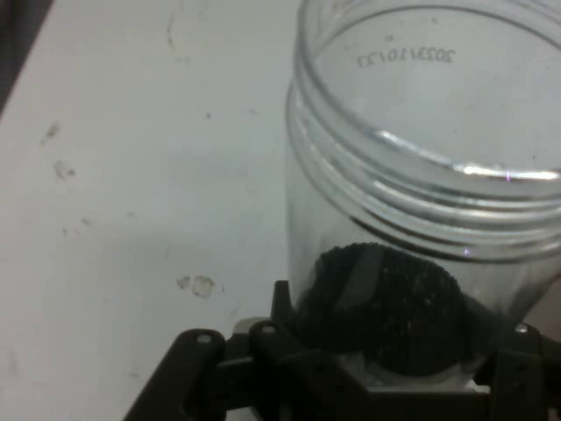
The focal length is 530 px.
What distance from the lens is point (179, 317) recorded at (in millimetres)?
280

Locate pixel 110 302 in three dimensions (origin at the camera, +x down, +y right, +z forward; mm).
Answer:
(50, -92, 288)

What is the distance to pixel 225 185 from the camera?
0.326m

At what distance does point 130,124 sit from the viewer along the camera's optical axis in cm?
36.0

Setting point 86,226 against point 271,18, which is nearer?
point 86,226

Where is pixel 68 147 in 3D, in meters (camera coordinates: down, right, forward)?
(-0.041, -0.139, 0.351)

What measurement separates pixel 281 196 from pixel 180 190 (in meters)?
0.063

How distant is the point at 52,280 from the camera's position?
0.297 metres

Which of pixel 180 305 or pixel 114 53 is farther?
pixel 114 53

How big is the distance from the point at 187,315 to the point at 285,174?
10.5 cm

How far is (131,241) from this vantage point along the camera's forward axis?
308mm

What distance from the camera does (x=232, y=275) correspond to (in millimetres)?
292

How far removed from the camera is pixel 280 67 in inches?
15.06

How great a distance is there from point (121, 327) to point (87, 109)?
167 millimetres

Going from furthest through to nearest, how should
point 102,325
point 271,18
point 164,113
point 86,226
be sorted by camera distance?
point 271,18 > point 164,113 > point 86,226 > point 102,325

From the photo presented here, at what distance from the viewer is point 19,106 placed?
37.4cm

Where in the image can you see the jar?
(421, 158)

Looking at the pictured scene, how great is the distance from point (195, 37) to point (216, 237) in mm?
181
